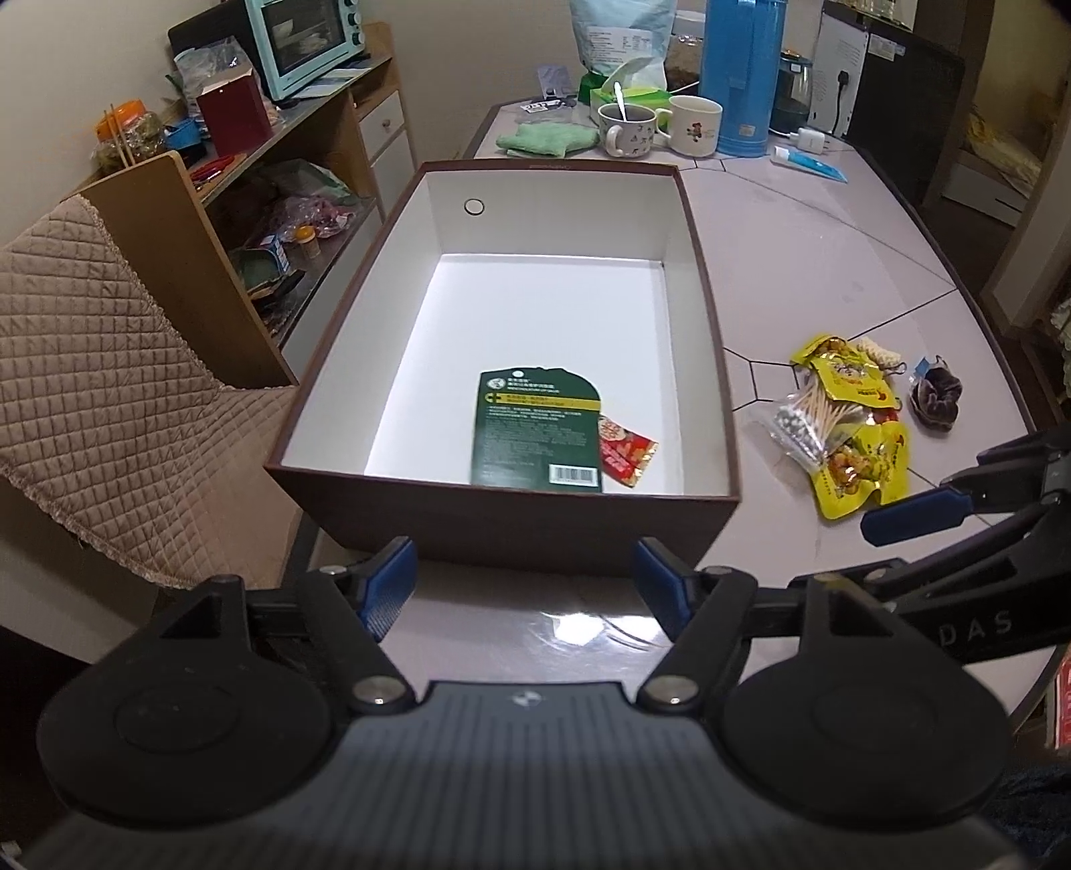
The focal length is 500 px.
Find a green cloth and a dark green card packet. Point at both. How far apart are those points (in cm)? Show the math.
Green cloth: at (545, 136), depth ≈ 64.8 cm
Dark green card packet: at (535, 428), depth ≈ 34.9 cm
Gap across the image ≈ 42.9 cm
Depth gap = 64.8 − 34.9 = 29.9 cm
Total distance = √(gap across the image² + depth gap²) = √(42.9² + 29.9²) = 52.3 cm
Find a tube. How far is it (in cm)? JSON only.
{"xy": [806, 164], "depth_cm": 63.0}
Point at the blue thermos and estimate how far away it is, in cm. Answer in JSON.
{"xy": [744, 74], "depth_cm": 54.7}
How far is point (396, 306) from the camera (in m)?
0.411
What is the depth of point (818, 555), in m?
0.310
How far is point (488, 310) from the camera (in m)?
0.464
